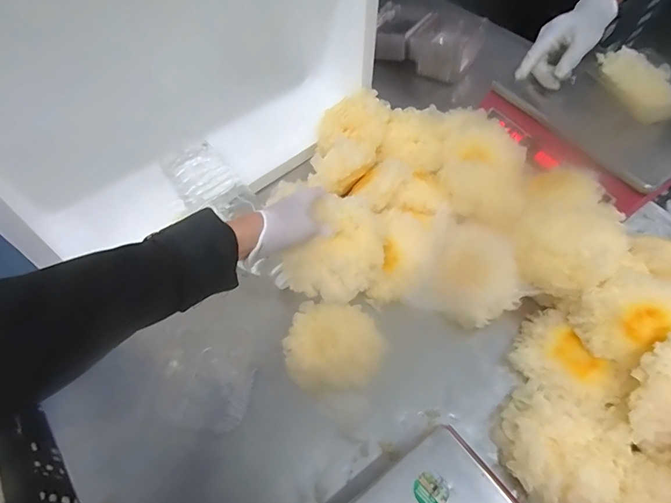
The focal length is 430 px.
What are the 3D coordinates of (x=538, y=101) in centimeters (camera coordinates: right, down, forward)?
(33.0, -24.4, 69.0)

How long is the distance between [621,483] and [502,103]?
56.3cm

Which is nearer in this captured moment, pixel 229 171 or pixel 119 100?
pixel 229 171

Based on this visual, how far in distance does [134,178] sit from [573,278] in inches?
25.95

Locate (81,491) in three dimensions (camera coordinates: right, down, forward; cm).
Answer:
(-28.3, 26.8, 47.4)

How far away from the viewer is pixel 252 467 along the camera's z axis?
0.495 metres

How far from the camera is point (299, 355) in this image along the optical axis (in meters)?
0.531

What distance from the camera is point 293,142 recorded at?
2.454ft

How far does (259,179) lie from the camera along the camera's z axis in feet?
2.345

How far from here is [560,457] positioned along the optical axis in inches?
17.58

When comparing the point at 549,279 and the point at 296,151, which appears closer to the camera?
the point at 549,279

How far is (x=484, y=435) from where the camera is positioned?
0.512m

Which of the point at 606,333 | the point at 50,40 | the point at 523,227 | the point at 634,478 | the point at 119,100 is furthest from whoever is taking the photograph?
the point at 119,100

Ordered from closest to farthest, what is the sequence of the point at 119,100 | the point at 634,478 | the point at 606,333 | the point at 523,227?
the point at 634,478, the point at 606,333, the point at 523,227, the point at 119,100

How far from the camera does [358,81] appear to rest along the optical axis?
0.736 meters

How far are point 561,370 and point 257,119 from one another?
0.620 metres

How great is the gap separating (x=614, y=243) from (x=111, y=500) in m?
0.641

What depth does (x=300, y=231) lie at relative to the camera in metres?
0.465

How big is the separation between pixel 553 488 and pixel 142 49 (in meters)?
0.841

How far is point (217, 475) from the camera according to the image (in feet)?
1.623

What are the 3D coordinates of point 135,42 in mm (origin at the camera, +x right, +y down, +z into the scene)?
(-326, -341, 694)

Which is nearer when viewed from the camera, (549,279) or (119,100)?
(549,279)

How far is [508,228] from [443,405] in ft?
0.793
